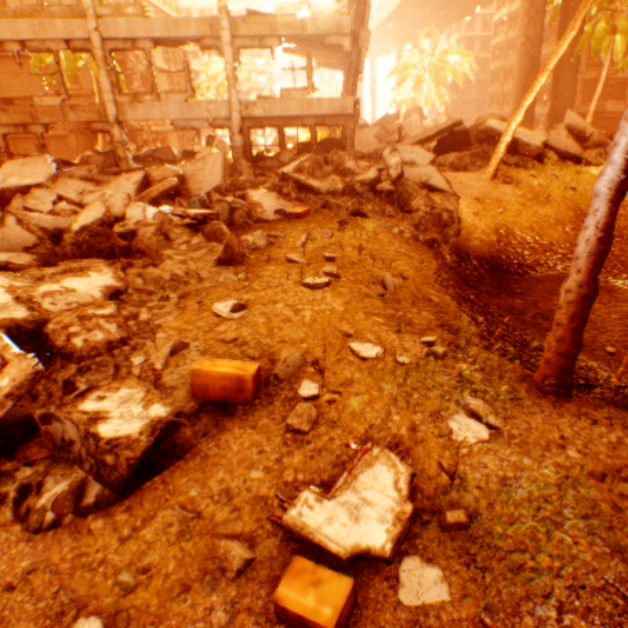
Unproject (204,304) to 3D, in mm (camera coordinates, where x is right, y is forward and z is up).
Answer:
(-1815, 7835, 179)

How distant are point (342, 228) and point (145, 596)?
8964 millimetres

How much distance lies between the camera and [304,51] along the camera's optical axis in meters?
24.6

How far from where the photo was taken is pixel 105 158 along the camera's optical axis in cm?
2004

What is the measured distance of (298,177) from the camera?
13.6m

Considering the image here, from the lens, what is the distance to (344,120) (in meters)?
19.1

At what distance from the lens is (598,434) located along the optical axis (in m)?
4.85

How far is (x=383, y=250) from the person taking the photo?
1065 centimetres

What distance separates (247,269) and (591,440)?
655 centimetres

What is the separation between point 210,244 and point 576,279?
760cm

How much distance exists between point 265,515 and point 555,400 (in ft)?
12.5

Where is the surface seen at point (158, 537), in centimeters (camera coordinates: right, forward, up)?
(-134, 413, -196)

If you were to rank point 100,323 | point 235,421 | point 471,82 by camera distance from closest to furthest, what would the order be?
point 235,421
point 100,323
point 471,82

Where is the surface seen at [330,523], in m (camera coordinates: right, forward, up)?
(0.16, 3.76, -1.75)

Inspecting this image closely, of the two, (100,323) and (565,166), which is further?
(565,166)

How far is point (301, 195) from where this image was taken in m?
13.6

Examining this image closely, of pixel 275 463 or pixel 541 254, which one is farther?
pixel 541 254

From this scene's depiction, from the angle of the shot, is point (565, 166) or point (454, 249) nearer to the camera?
point (454, 249)

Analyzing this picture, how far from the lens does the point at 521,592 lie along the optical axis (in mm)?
3280

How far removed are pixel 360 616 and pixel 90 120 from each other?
70.0ft

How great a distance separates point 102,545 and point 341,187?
11.6m

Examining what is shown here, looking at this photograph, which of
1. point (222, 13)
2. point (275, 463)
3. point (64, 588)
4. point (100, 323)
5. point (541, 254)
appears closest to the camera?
point (64, 588)

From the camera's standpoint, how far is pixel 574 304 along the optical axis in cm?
567
